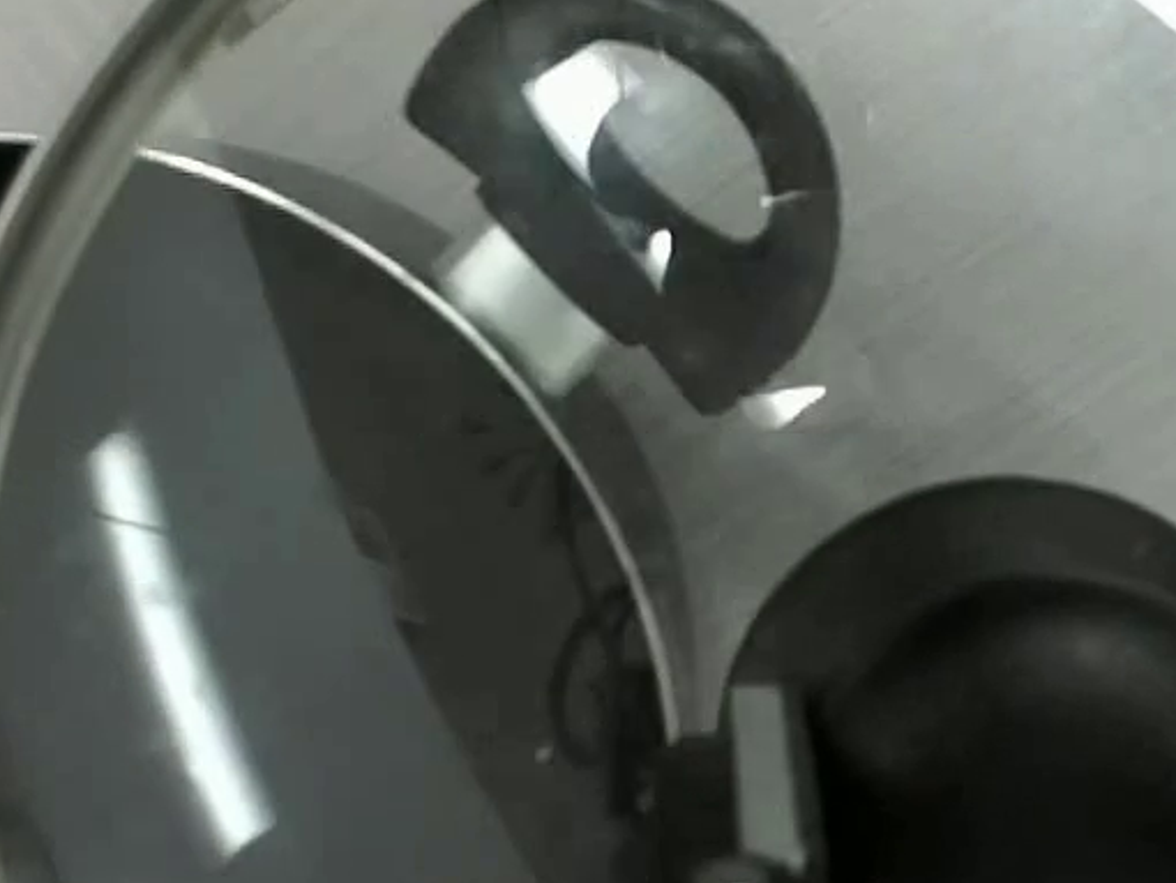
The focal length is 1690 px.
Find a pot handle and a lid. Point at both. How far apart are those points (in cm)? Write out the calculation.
Pot handle: pixel (704, 296), depth ≈ 21.6 cm
Lid: pixel (725, 153), depth ≈ 21.4 cm
Difference across the image ≈ 1.8 cm
Depth difference = 21.6 − 21.4 = 0.2 cm
Total distance = √(difference across the image² + depth difference²) = √(1.8² + 0.2²) = 1.8 cm
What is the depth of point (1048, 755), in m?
0.15
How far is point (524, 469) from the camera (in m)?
0.21
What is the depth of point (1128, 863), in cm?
15.5
